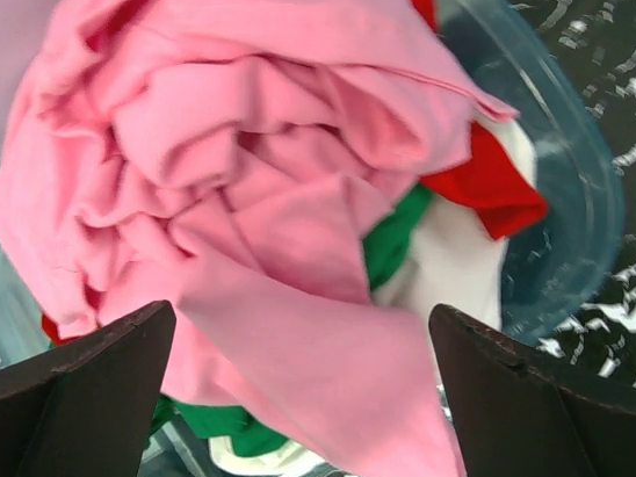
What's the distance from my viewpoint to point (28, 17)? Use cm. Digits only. 19.1
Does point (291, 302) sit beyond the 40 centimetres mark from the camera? No.
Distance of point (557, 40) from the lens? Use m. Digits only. 0.316
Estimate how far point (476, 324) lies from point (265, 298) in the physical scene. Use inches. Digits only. 3.2
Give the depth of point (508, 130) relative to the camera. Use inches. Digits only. 10.0
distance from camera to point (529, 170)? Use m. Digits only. 0.258
